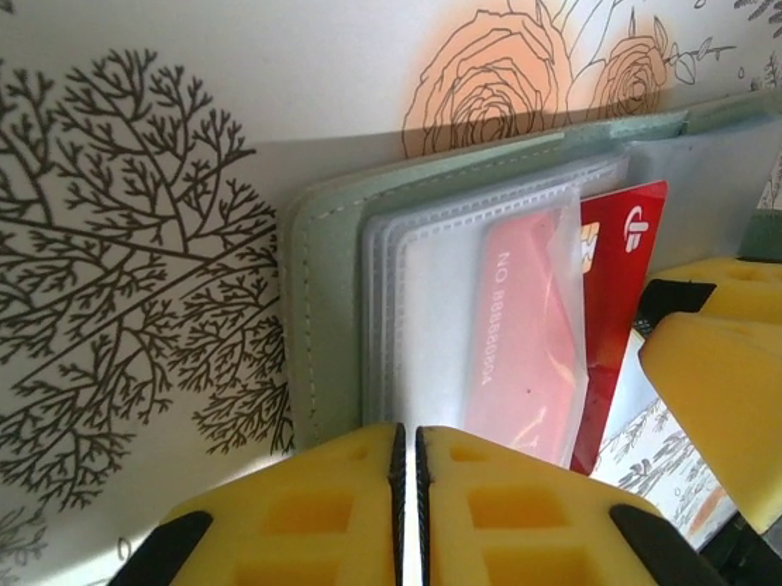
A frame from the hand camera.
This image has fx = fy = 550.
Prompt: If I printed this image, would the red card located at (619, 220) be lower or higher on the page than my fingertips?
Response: Higher

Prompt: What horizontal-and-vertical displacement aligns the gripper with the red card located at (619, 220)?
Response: Right 1.6 inches, then up 1.2 inches

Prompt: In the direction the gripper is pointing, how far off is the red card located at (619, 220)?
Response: 1.2 inches

